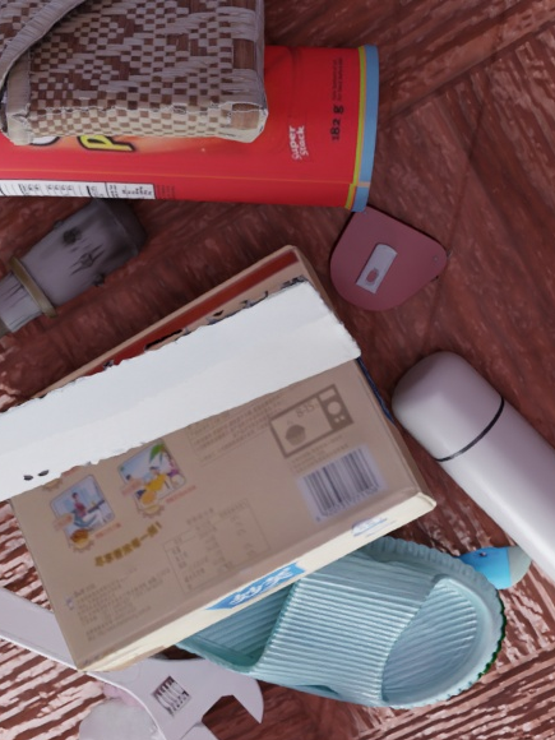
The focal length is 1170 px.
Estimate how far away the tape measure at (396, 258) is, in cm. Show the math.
Opposite edges: (346, 223), (442, 272)
True span ≈ 5.9 cm
Span in pixels = √((442 - 346)² + (272 - 223)²) = 108 px
Depth = focal length × true span / span in pixels = 1170 × 5.9 / 108 = 63.9 cm
